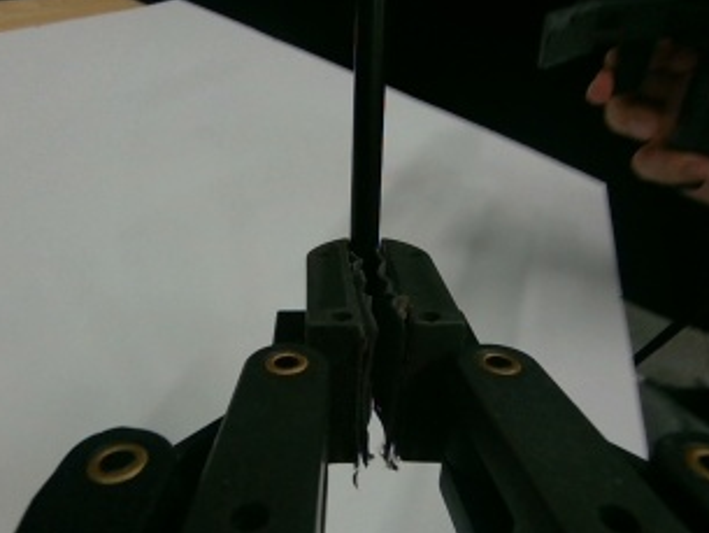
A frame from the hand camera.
Q: How far is the spot at pixel x=22, y=273 from the thin black stick at x=366, y=117? Tell me briefly.
A: 18.4 centimetres
Q: Depth check: is the spot at pixel x=440, y=368 in front of the spot at pixel x=187, y=36 from the camera's point of view?
A: Yep.
Q: Depth reading at the thin black stick at x=366, y=117? Tell me briefly.
A: Approximately 10.3 centimetres.
